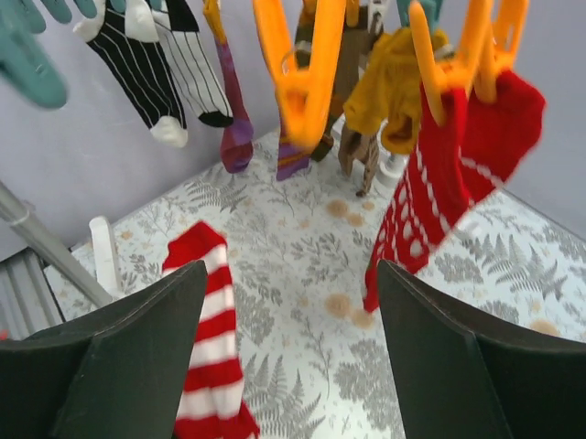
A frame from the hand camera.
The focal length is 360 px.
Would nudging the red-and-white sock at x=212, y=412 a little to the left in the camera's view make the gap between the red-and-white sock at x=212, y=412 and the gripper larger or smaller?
Larger.
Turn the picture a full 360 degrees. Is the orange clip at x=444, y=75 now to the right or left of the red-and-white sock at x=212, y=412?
Right.
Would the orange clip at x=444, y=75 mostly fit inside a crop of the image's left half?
No.
